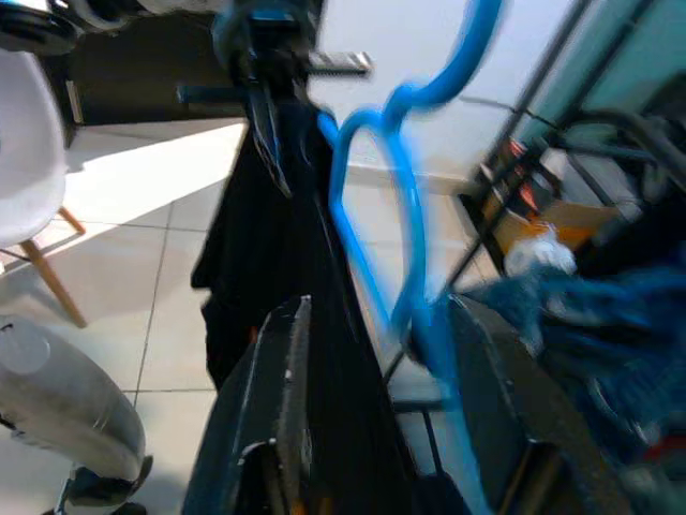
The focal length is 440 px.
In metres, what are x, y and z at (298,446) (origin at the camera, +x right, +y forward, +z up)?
(-0.008, 0.076, -0.035)

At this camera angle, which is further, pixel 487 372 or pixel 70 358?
pixel 70 358

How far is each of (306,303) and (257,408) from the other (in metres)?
0.038

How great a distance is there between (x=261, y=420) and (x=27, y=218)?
0.951 metres

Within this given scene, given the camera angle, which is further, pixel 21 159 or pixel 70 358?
pixel 21 159

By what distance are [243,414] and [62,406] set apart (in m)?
0.498

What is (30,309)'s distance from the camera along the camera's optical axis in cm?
101.1

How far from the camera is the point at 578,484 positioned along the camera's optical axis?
6.1 cm

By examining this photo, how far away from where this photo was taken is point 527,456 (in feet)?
0.218

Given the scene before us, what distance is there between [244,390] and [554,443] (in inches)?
2.00

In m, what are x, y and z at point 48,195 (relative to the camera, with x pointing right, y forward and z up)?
(-0.588, 0.858, 0.109)

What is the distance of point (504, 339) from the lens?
0.281 feet

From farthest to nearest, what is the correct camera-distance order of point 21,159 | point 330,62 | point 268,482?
1. point 21,159
2. point 330,62
3. point 268,482

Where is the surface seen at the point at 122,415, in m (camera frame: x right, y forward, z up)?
(-0.283, 0.551, -0.212)

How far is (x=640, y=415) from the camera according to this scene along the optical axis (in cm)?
36.2

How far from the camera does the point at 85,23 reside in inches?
12.23

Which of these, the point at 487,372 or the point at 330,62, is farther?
the point at 330,62

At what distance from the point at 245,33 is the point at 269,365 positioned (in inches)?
8.78

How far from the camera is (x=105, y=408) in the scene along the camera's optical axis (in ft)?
1.691

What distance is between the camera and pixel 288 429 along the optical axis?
71mm

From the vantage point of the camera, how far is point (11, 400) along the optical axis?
40.9cm

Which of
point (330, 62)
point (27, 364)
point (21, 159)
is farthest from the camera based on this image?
point (21, 159)

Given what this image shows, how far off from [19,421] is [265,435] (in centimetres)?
50.3
